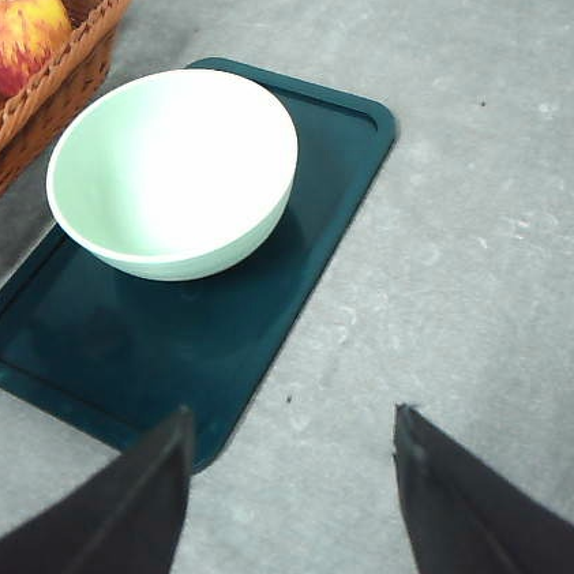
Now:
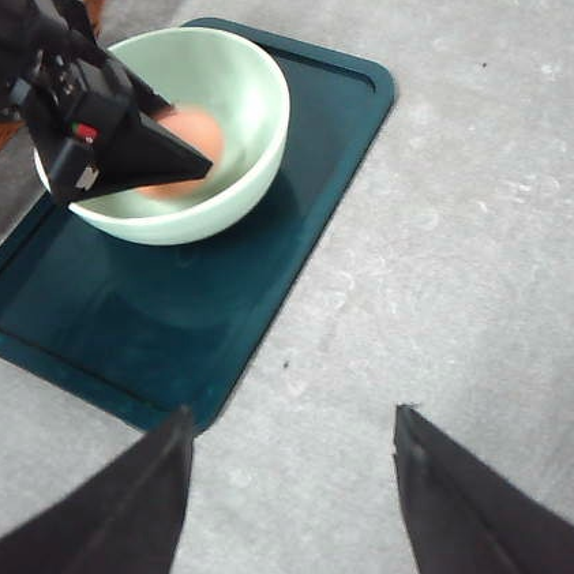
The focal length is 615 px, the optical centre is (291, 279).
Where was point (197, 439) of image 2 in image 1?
[200, 474]
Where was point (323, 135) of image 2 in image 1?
[326, 172]
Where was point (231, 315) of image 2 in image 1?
[234, 349]
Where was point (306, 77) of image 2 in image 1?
[310, 115]
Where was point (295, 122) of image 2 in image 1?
[301, 159]
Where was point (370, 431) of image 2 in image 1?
[373, 467]
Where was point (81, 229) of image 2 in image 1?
[88, 263]
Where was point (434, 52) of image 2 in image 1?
[433, 92]
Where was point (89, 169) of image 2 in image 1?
moved
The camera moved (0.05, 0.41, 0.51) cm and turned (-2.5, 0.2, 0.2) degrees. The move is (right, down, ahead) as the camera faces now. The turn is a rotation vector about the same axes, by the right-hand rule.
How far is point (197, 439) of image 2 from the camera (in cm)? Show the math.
Same point in image 1: (200, 474)
Lens distortion: small
Corrected for the turn = (200, 474) rotated by (2.5, -0.2, -0.2) degrees = (200, 445)
Disparity in y = 445 - 439 = 6 px, too small to triangulate
Depth ~ 30.2 cm
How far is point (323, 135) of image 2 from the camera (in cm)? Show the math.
Same point in image 1: (326, 172)
Lens distortion: small
Corrected for the turn = (326, 172) rotated by (2.5, -0.2, -0.2) degrees = (324, 144)
Disparity in y = 144 - 135 = 9 px, too small to triangulate
Depth ~ 38.1 cm
